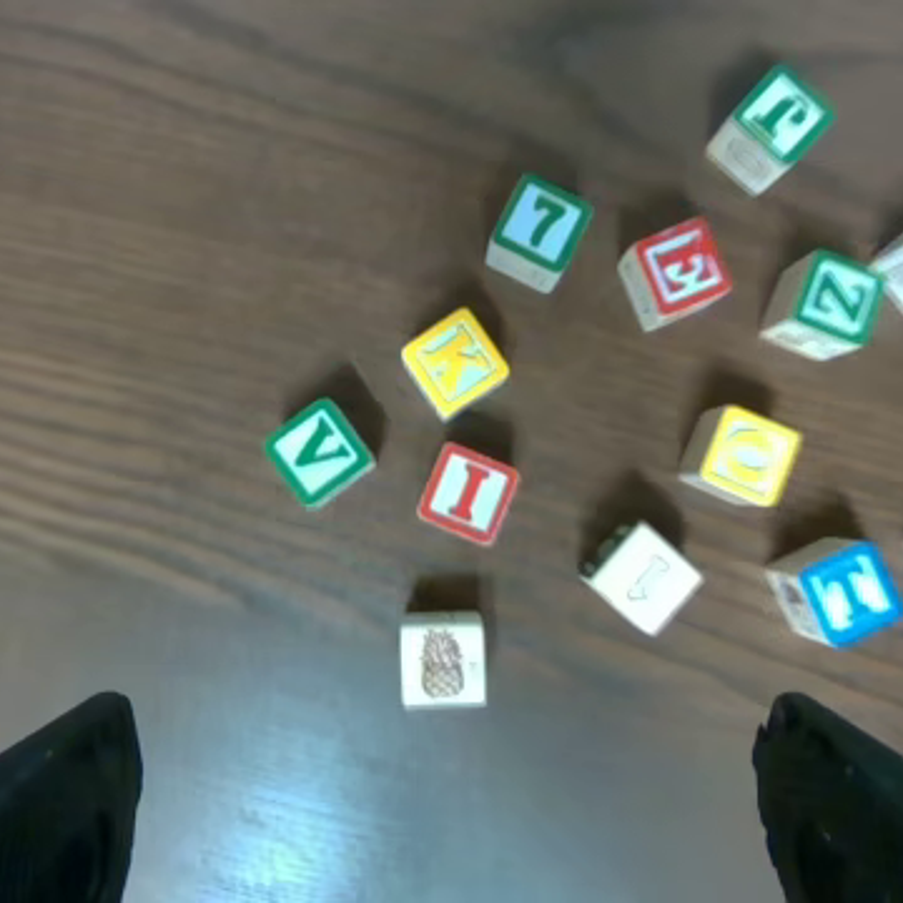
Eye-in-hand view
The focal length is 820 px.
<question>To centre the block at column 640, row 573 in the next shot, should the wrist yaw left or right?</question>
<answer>right</answer>
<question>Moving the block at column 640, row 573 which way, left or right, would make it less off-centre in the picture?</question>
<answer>left</answer>
